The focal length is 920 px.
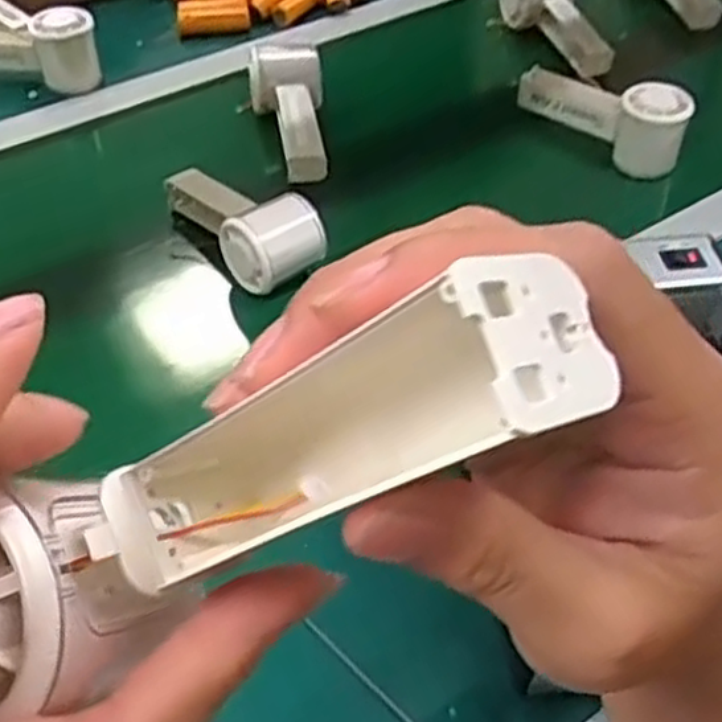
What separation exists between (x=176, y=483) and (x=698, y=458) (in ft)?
0.372

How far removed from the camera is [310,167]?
2.563ft

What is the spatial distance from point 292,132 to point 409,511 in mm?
681

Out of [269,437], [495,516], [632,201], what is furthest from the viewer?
[632,201]

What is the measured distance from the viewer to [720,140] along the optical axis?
1357 millimetres

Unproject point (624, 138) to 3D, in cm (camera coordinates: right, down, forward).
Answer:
(22.1, -18.6, 78.4)

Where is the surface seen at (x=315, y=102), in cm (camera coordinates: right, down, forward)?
(-4.1, -22.9, 83.4)

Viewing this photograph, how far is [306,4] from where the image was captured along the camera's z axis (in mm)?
977

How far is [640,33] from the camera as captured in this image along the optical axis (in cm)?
105.5

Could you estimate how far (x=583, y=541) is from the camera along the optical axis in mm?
178

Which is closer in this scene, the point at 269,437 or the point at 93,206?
the point at 269,437

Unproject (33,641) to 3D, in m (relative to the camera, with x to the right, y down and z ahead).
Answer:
(-0.063, 0.054, 0.175)

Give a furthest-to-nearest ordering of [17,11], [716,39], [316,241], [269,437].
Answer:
[716,39] > [17,11] > [316,241] > [269,437]

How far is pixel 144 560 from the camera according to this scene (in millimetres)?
185

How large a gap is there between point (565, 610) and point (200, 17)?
88.3 centimetres

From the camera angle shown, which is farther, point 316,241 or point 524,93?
point 524,93

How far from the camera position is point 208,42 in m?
0.943

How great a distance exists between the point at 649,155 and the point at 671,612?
2.163 feet

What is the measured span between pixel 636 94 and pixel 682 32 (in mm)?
317

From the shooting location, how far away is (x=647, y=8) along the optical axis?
3.436 feet

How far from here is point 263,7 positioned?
95.5cm

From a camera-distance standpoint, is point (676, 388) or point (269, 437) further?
point (269, 437)

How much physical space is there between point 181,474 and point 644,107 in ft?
2.145
